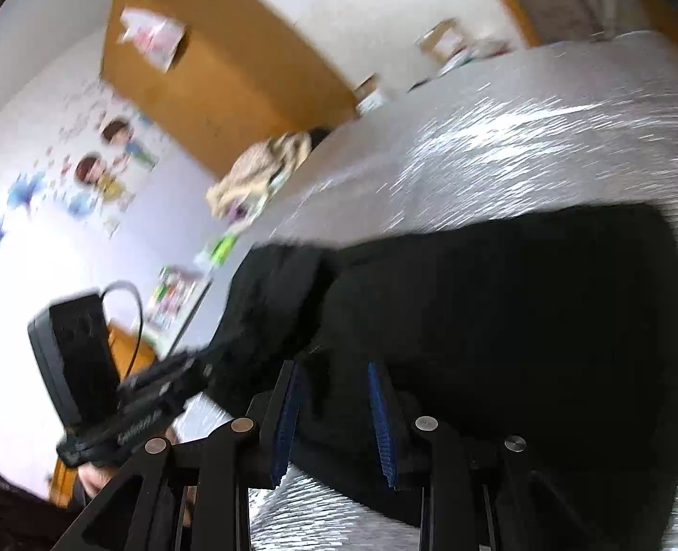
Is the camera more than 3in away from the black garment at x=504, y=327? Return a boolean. true
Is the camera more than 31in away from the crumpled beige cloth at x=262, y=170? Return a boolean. true
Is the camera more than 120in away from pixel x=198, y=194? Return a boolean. false
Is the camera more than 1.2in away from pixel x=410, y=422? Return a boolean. true
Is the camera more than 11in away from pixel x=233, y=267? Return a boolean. true
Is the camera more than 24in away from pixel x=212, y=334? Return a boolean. false
